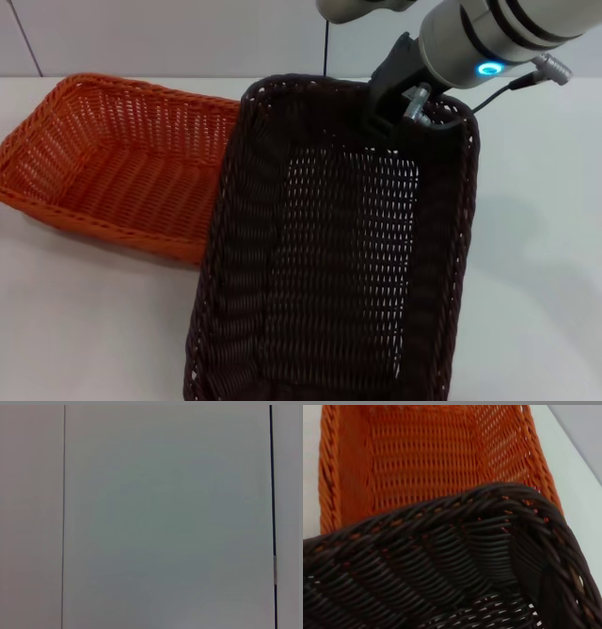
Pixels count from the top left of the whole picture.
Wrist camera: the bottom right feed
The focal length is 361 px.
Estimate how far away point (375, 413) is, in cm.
43.2
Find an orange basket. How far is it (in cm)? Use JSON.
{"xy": [423, 433], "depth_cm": 43.8}
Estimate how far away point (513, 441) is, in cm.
40.6
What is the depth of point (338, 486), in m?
0.281
